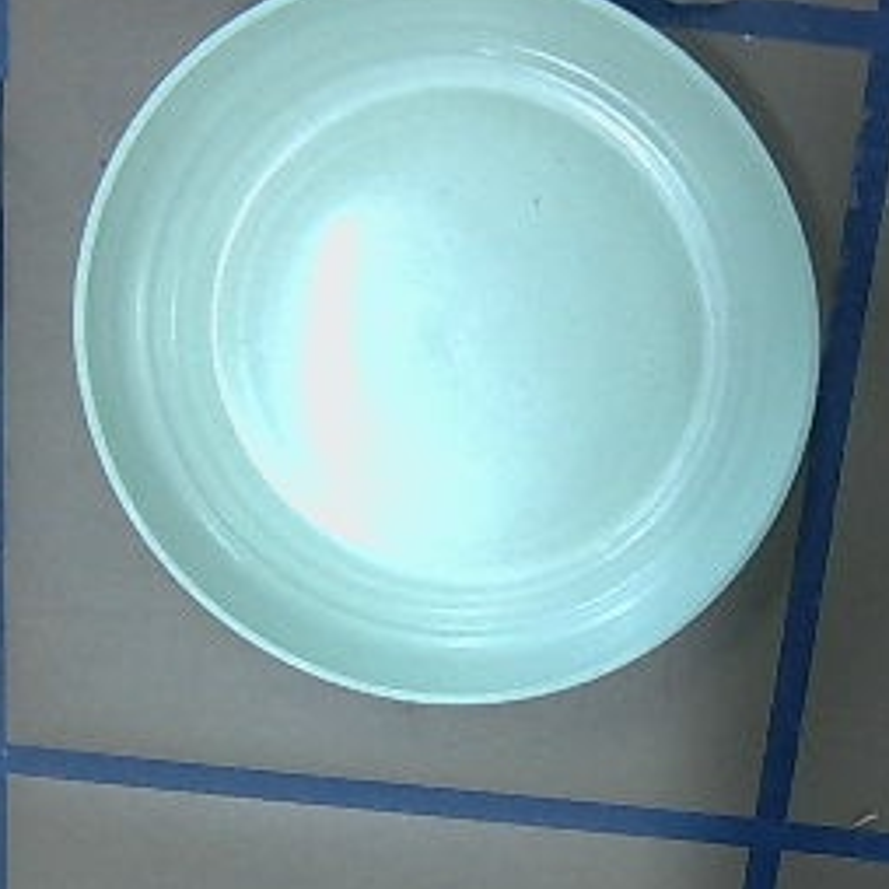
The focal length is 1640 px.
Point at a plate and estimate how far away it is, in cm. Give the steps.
Position in the image: (453, 320)
Endpoints: (75, 332), (817, 332)
Size in the image = 817 - 75 = 742 px
Physical size ≈ 19.6 cm
Distance from the camera = focal length * physical size / size in the image = 1640 * 19.6 / 742 = 43.3 cm
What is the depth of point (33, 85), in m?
0.435
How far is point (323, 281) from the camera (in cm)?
44.5
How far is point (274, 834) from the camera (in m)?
0.504
